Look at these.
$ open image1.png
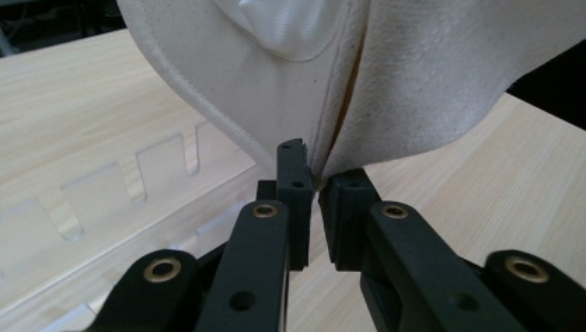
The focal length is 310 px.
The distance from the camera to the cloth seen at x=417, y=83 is 2.9 inches.
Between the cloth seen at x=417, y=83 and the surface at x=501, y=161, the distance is 11.2 inches.
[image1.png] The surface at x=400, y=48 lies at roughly 2.6 inches from the camera.
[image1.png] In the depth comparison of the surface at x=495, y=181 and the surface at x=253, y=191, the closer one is the surface at x=253, y=191.
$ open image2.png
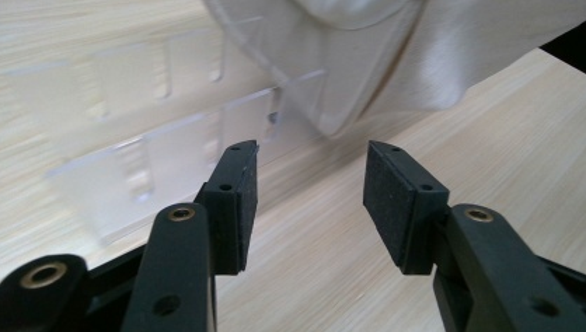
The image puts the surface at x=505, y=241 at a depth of 2.5 inches.
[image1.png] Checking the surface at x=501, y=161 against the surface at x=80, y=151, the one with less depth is the surface at x=80, y=151.
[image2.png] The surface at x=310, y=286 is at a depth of 6.6 inches.
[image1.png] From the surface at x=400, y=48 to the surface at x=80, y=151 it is 10.7 inches.
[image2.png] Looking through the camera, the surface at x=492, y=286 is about 2.1 inches away.
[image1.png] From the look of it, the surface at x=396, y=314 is 2.7 inches from the camera.
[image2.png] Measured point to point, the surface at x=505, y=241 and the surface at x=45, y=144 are 9.6 inches apart.
